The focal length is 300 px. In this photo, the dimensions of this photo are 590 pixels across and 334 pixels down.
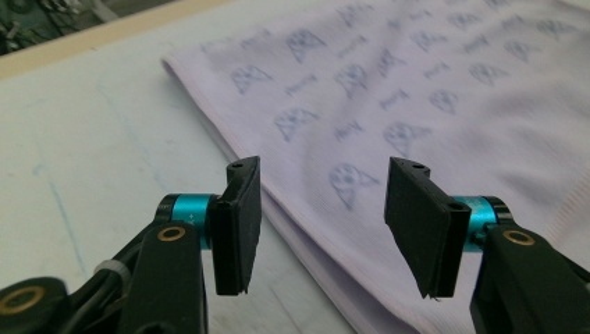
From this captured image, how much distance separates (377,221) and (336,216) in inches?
0.92

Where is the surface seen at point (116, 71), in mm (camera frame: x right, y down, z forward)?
(-149, -79, 249)

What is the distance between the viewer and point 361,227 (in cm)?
16.7

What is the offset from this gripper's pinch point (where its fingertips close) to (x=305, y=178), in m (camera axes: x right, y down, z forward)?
(-0.003, 0.000, 0.072)

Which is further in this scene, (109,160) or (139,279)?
(109,160)

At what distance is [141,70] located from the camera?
0.250m

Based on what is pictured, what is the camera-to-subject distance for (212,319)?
0.458ft

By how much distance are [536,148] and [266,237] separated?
18.6 centimetres

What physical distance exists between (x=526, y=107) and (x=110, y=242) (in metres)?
0.289

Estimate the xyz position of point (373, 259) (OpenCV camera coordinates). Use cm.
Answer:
(4.1, 4.8, 15.6)

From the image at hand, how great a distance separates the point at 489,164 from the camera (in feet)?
0.627

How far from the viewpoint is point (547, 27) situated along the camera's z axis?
285 mm

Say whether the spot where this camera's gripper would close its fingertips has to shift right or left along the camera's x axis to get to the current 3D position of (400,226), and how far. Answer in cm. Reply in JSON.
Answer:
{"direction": "right", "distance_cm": 2.4}

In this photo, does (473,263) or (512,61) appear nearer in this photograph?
(473,263)

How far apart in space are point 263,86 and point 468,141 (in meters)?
0.152

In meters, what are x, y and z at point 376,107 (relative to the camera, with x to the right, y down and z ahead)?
(0.060, -0.044, 0.222)

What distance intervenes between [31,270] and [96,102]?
127mm

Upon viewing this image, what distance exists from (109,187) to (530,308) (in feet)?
0.663

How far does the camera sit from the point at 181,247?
0.212ft

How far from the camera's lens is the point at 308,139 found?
0.204 m

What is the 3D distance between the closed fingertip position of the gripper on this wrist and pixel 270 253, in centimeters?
6.3

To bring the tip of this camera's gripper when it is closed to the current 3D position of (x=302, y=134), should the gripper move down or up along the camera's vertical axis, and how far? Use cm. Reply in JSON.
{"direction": "up", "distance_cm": 3.0}

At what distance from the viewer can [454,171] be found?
0.617ft

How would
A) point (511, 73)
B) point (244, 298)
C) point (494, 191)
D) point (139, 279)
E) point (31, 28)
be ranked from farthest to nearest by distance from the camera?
point (31, 28)
point (511, 73)
point (494, 191)
point (244, 298)
point (139, 279)

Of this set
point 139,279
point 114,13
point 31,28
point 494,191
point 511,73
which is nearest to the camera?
point 139,279

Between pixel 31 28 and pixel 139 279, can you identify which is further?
pixel 31 28

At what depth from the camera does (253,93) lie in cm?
23.1
